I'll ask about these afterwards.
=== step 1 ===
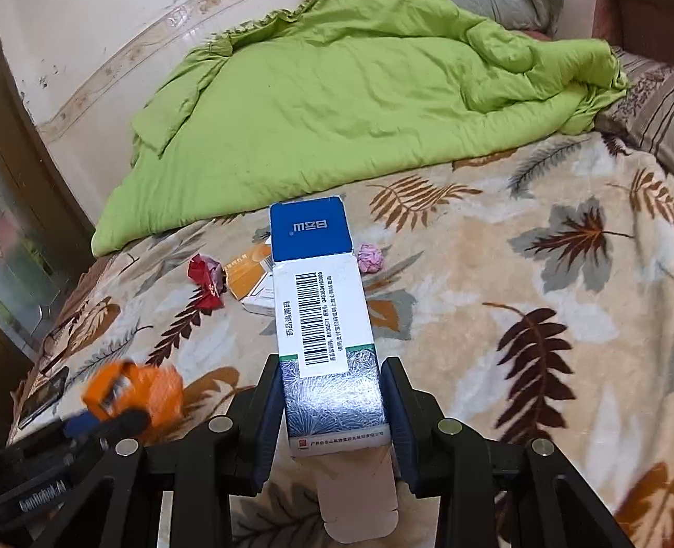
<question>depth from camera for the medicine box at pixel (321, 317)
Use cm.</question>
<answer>11.7 centimeters.</answer>
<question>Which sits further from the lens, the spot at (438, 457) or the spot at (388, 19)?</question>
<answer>The spot at (388, 19).</answer>
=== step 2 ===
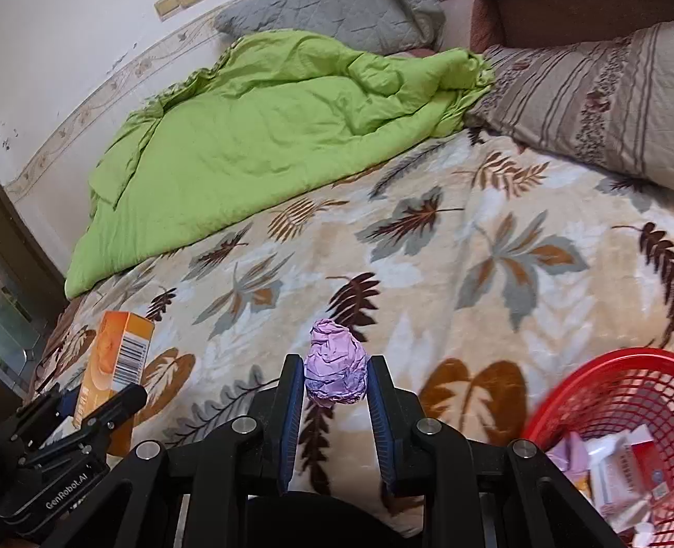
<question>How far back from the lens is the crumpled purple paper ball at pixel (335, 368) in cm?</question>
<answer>11.8 centimeters.</answer>
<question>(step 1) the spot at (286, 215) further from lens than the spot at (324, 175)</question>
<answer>No.</answer>
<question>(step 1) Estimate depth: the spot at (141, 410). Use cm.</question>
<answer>16.1 centimeters.</answer>
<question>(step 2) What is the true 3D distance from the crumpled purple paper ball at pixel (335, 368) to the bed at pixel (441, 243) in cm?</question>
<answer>29.1 centimeters.</answer>
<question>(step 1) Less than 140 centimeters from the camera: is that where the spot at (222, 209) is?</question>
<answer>Yes.</answer>
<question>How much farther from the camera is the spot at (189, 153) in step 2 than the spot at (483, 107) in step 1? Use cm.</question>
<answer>21.1 centimeters.</answer>
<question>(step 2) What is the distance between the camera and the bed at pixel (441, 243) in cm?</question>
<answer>37.0 centimeters.</answer>
